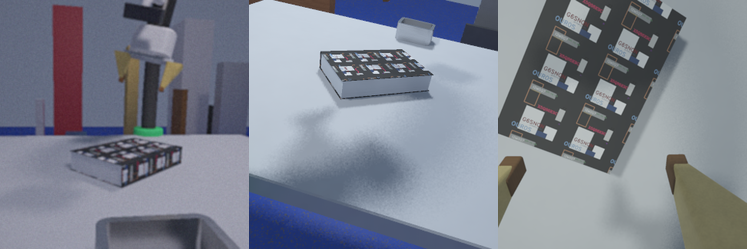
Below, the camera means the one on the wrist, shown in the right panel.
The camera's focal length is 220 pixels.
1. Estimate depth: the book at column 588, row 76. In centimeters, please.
20.8 centimeters
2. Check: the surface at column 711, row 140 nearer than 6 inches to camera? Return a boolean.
false
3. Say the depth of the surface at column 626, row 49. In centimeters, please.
20.9 centimeters
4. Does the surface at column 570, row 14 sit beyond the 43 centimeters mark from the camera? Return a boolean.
false
